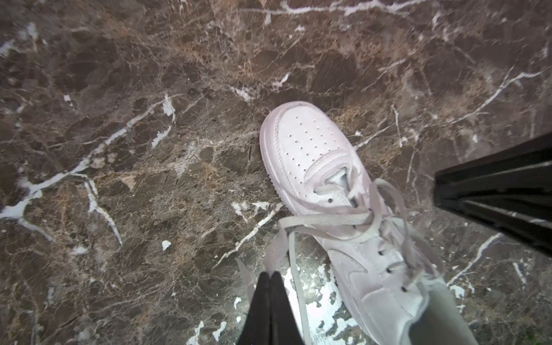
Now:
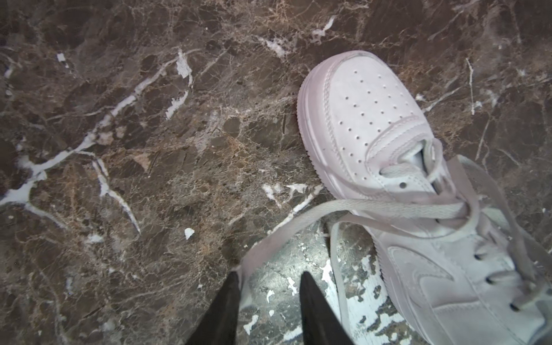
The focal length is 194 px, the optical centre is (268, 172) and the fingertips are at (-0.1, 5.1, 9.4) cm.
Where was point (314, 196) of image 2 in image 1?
[275, 212]
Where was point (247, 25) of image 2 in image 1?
[221, 77]
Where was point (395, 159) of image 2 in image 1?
[323, 181]
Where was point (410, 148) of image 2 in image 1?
[335, 173]
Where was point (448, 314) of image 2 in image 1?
[369, 302]
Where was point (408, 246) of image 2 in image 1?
[338, 248]
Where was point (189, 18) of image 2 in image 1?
[175, 71]
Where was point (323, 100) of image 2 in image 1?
[274, 136]
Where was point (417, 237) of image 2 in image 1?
[341, 240]
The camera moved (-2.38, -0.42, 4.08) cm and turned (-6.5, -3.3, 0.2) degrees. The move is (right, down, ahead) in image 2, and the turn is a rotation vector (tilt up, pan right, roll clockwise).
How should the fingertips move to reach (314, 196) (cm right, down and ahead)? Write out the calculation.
Same point in image 1: (275, 212)
Lens distortion: small
Corrected for the turn = (275, 212) rotated by (6.5, 3.3, -0.2) degrees = (286, 190)
Disparity in x = 286 − 314 = -28 px
Pixels from centre = 286 − 268 = 18 px
Depth = (focal length × move right − pixels from centre × move ahead) ÷ disparity = (194 × (-2.38) − 18 × 4.08) ÷ (-28) = (-461.72 − 73.44) ÷ (-28) = -535.16 ÷ (-28) = 19.1 cm
Right of the camera ≈ 4.5 cm
Down from the camera ≈ 2.2 cm
From the fingertips = (right, down, depth) − fingertips = (4.5, 2.2, 19.1) − (-0.1, 5.1, 9.4) = (4.6, -2.9, 9.7) cm
Between the fingers? no
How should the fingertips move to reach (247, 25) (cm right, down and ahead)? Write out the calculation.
Same point in image 1: (221, 77)
Lens distortion: small
Corrected for the turn = (221, 77) rotated by (6.5, 3.3, -0.2) degrees = (230, 50)
Disparity in y = 50 − 25 = 25 px
Pixels from centre = 50 − 172 = -122 px
Depth = (focal length × move down − pixels from centre × move ahead) ÷ disparity = (194 × (-0.42) − (-122) × 4.08) ÷ 25 = (-81.48 − (-497.76)) ÷ 25 = 416.28 ÷ 25 = 16.7 cm
Right of the camera ≈ -1.8 cm
Down from the camera ≈ -11.9 cm
From the fingertips = (right, down, depth) − fingertips = (-1.8, -11.9, 16.7) − (-0.1, 5.1, 9.4) = (-1.7, -17.0, 7.3) cm
Between the fingers? no
